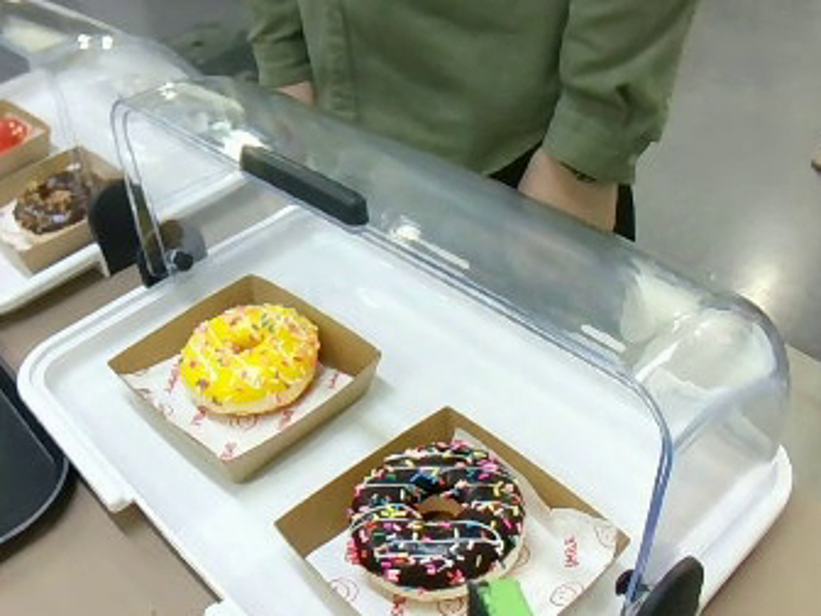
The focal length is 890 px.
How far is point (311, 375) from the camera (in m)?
0.567
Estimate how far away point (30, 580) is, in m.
0.504
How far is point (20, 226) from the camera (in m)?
0.788
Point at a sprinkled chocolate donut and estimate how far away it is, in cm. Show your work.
Pixel: (438, 514)
Endpoints: (354, 561), (511, 482)
Apparent size = sqrt((511 - 354)^2 + (561 - 482)^2) = 176 px
Physical size: about 9.0 cm
Distance from the camera = focal length * physical size / apparent size = 890 * 9.0 / 176 = 45.5 cm
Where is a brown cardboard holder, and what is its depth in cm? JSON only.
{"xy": [350, 355], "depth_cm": 56.8}
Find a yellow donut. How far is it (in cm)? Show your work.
Pixel: (248, 358)
Endpoints: (182, 360), (316, 360)
Apparent size = 316 - 182 = 134 px
Physical size: about 9.0 cm
Distance from the camera = focal length * physical size / apparent size = 890 * 9.0 / 134 = 59.8 cm
